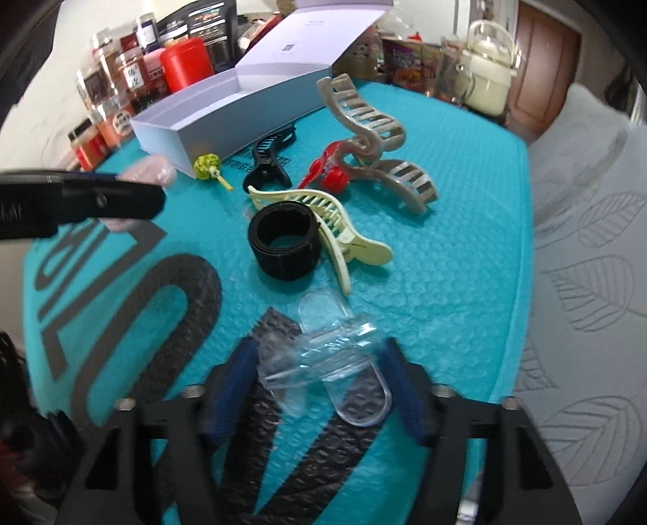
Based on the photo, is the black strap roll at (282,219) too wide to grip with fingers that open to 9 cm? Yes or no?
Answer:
No
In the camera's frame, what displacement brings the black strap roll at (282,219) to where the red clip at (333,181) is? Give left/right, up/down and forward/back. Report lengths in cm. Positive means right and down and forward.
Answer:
3.3, -3.3, 2.0
